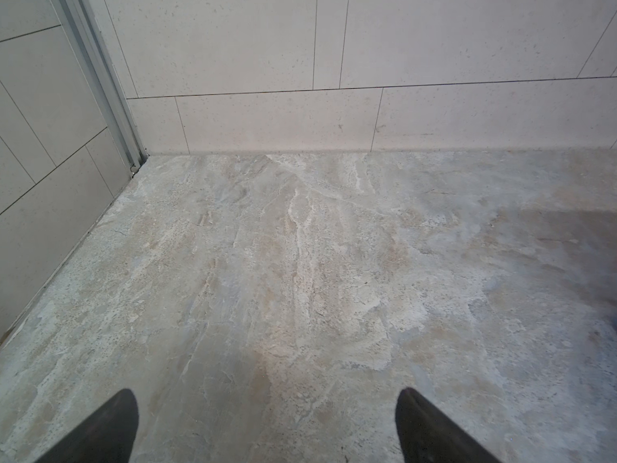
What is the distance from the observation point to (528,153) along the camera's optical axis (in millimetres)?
416

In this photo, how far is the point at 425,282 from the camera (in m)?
0.26

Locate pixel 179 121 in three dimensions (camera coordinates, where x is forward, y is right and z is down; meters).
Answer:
(0.417, -0.210, -0.167)

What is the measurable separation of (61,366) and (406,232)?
1.082 ft

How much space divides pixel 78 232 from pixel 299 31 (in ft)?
1.26

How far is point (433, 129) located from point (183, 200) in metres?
0.37

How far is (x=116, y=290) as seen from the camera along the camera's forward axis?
0.24m

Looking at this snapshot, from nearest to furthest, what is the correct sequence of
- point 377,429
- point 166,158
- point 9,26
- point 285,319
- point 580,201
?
point 377,429
point 285,319
point 9,26
point 580,201
point 166,158

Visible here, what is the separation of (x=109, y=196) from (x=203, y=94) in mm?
207

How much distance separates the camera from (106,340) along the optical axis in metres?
0.20

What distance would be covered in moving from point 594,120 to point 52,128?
714 millimetres

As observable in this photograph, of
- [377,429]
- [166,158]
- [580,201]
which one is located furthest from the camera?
[166,158]

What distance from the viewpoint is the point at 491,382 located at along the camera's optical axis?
0.662 ft

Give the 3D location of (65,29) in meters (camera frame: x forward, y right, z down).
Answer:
(0.311, -0.311, -0.243)

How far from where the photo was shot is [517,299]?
248 mm

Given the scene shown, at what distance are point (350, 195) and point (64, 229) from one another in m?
0.37

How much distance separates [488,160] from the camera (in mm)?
403

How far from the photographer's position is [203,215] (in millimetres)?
318

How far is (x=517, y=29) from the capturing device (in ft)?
1.19

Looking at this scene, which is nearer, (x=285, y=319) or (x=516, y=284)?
(x=285, y=319)

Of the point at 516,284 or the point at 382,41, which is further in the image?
the point at 382,41

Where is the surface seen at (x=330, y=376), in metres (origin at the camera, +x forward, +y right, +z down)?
(0.198, 0.014, 0.098)

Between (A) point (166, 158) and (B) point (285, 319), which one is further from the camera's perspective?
(A) point (166, 158)
